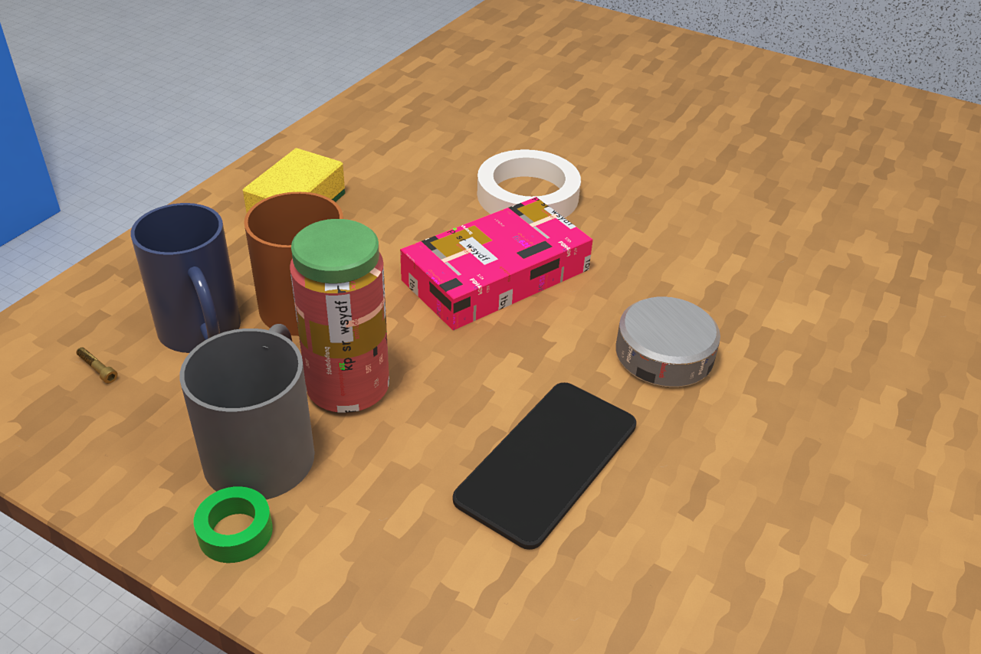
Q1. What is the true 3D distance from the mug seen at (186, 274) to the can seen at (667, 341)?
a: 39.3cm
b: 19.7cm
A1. a: 39.3cm

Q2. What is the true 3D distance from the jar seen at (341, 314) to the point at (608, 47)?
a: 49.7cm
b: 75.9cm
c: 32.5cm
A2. b: 75.9cm

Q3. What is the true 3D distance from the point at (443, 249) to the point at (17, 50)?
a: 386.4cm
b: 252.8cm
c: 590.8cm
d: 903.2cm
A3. b: 252.8cm

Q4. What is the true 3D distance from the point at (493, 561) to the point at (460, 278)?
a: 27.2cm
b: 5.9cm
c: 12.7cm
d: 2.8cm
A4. a: 27.2cm

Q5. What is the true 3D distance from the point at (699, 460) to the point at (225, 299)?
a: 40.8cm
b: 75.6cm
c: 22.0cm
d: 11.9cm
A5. a: 40.8cm

